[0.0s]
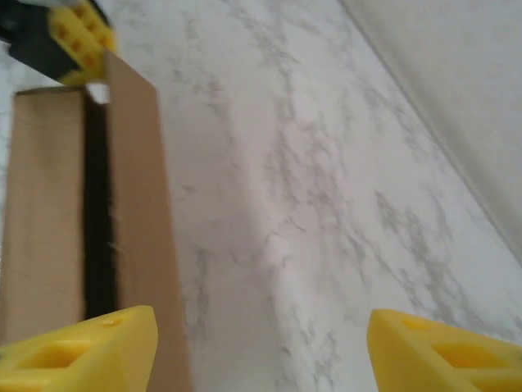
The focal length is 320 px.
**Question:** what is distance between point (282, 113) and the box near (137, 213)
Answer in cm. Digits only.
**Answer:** 34.5

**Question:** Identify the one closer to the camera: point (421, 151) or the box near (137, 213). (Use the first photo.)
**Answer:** box near (137, 213)

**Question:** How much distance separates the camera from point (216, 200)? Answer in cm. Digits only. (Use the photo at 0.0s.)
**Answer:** 41.5

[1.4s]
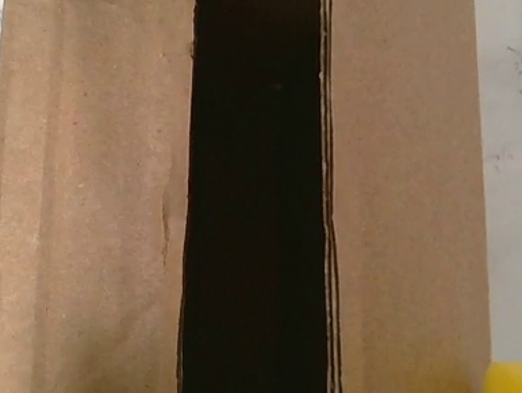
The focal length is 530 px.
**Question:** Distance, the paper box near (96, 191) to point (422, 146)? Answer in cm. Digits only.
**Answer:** 6.4

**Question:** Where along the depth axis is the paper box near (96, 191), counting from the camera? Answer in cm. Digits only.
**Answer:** 10.6

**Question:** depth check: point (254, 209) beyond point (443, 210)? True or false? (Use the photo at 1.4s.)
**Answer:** True.

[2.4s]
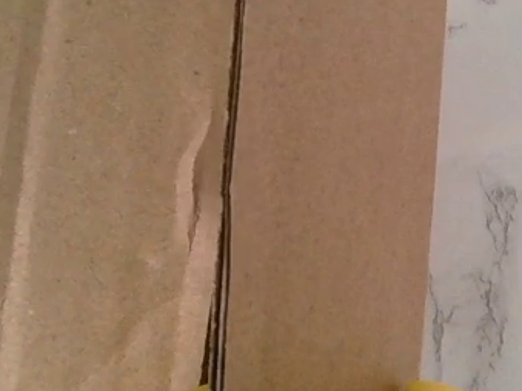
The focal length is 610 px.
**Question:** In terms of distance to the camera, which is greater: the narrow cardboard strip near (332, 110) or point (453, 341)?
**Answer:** point (453, 341)

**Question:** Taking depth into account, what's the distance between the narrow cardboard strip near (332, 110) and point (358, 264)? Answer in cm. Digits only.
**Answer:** 2.2

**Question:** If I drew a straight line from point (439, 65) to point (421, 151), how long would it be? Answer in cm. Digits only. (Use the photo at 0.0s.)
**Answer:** 15.2

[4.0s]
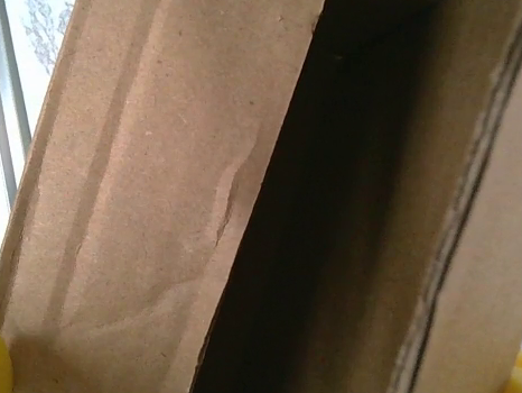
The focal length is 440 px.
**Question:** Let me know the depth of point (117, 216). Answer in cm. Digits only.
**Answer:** 8.5

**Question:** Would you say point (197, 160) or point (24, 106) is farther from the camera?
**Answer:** point (24, 106)

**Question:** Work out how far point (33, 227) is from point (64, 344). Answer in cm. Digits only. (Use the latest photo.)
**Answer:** 2.5

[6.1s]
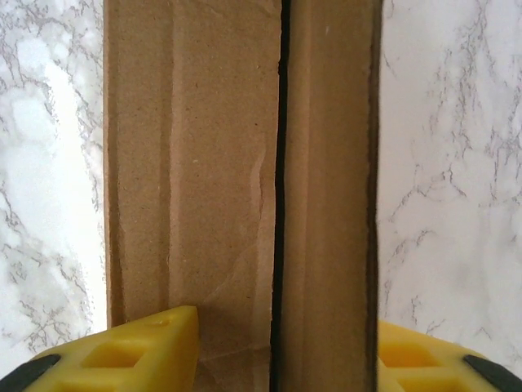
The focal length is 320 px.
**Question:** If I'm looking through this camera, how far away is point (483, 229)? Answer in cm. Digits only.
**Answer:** 27.2

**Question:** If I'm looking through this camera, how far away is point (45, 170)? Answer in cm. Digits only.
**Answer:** 23.0

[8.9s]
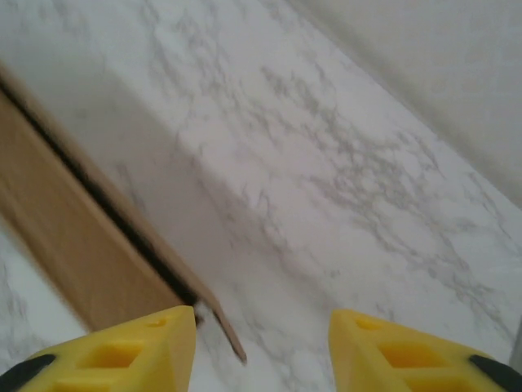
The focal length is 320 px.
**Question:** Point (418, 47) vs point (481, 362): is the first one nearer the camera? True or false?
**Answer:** False.

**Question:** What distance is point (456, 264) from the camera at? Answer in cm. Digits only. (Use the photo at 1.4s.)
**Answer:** 10.5

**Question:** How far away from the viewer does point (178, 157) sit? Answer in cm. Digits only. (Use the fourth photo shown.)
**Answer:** 8.4

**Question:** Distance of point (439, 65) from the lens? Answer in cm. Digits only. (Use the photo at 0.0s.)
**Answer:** 54.6

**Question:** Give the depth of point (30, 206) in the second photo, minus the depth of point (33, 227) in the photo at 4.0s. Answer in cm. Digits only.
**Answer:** 2.3

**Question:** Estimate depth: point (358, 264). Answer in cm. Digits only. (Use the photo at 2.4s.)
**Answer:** 8.4

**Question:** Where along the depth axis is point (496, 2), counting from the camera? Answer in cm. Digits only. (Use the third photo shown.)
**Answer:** 24.1

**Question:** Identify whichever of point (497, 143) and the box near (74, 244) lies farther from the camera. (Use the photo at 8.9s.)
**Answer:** point (497, 143)

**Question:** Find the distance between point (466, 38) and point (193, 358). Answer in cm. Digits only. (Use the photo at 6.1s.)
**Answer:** 31.2

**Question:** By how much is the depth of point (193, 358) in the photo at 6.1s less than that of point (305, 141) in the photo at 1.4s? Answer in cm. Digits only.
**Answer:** 16.4

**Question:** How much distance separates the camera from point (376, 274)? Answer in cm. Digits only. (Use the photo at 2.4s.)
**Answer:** 8.6

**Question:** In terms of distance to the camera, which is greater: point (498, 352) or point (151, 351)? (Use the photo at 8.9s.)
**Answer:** point (498, 352)

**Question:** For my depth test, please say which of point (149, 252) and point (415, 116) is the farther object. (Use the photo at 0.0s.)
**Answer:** point (415, 116)

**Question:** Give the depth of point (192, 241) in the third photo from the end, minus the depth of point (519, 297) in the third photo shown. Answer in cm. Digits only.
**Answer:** -14.7

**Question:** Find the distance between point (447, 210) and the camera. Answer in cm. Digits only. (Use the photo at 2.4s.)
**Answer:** 23.9

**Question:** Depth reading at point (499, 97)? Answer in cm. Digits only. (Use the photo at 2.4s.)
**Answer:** 23.8

